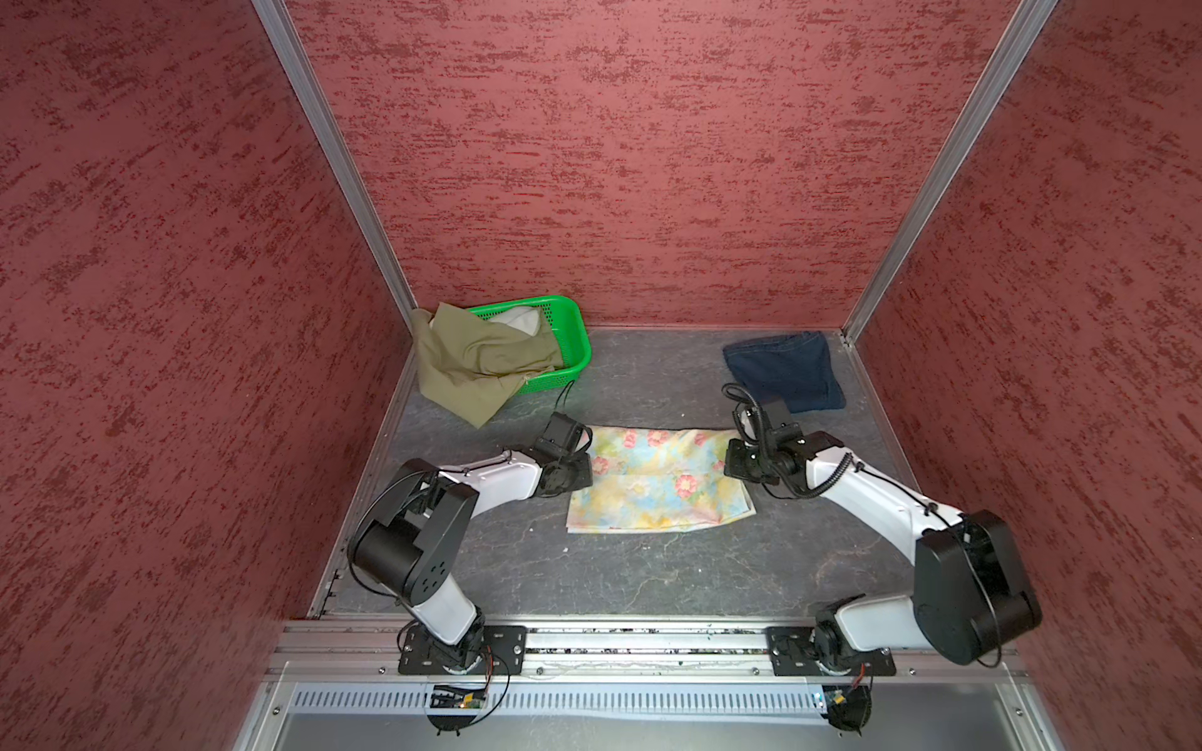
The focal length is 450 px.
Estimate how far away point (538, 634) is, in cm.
78.0
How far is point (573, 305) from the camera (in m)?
1.180
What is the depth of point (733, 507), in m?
0.846
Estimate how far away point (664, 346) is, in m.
1.208
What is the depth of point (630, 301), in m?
1.200
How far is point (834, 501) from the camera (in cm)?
59.6
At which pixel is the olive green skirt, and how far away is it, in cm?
(471, 364), 114.1 cm
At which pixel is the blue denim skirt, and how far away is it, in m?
(807, 369), 1.110 m
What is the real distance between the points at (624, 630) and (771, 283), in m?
0.862
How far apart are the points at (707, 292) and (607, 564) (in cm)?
70.3
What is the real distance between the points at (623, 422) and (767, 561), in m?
0.412
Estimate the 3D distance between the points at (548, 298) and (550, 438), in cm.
51.8
